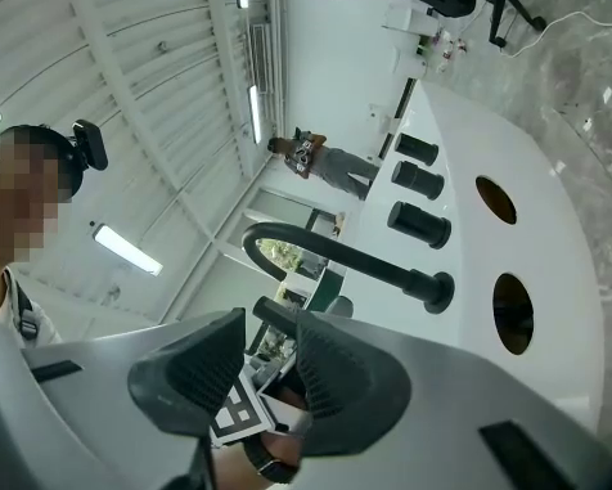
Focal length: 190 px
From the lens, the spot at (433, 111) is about 41 cm away.
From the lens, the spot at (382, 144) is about 394 cm away.
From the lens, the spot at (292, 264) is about 389 cm away.
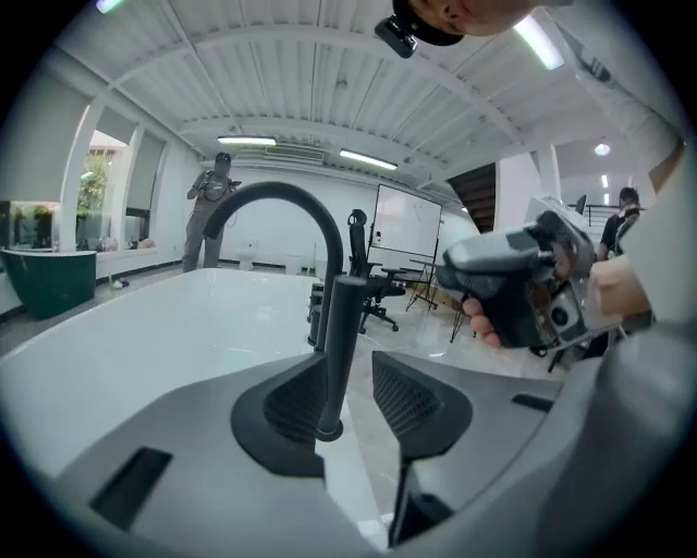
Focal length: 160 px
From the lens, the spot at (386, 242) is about 227 cm away.
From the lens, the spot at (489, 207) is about 290 cm away.
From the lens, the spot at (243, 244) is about 338 cm away.
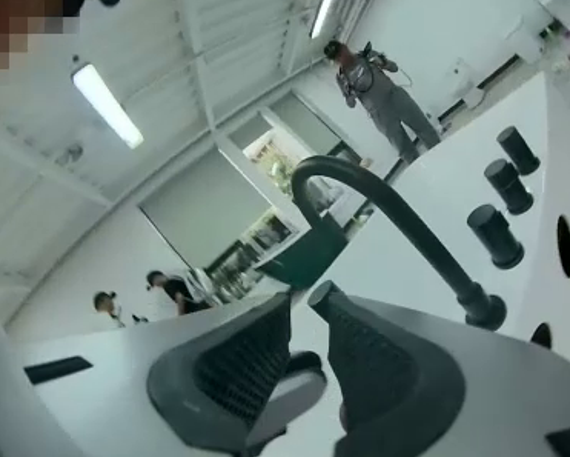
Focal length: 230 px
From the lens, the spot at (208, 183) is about 349 cm away.
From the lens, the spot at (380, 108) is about 177 cm away.
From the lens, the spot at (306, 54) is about 353 cm away.
